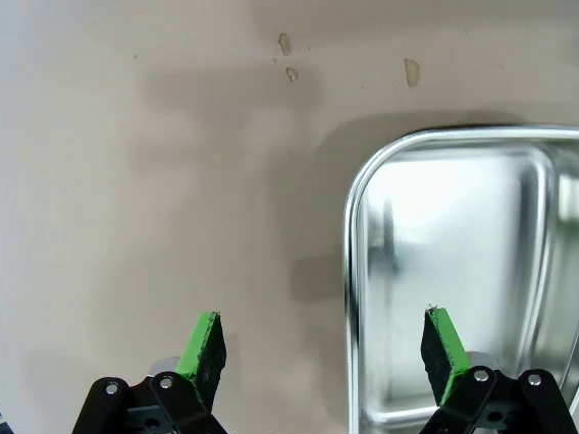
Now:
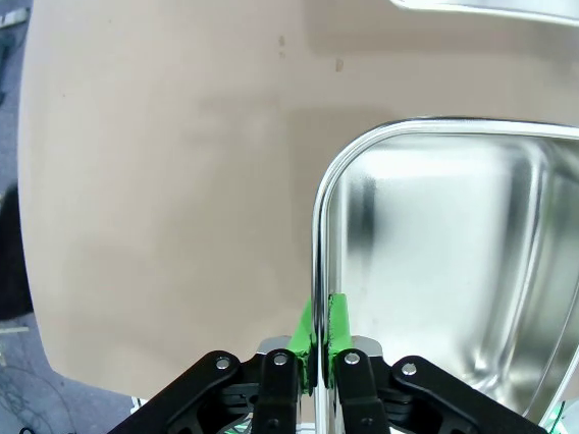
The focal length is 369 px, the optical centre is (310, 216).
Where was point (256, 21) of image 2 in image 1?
[222, 15]
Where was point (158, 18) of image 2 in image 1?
[44, 60]
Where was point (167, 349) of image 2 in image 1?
out of view
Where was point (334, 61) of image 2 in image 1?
[403, 68]
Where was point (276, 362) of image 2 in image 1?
on the gripper
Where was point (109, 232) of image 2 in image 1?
hidden
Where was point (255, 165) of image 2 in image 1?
[288, 300]
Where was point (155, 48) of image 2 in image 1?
[51, 117]
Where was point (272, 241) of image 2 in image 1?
[343, 401]
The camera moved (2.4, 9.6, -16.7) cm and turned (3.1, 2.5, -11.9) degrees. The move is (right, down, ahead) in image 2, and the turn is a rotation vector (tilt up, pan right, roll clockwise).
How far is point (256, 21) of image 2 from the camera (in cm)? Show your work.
Match in image 1: (222, 15)
Lens distortion: too large to triangulate
Depth ≈ 31.6 cm
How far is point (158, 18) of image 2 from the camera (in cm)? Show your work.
Match in image 1: (44, 60)
Lens distortion: too large to triangulate
Depth ≈ 31.4 cm
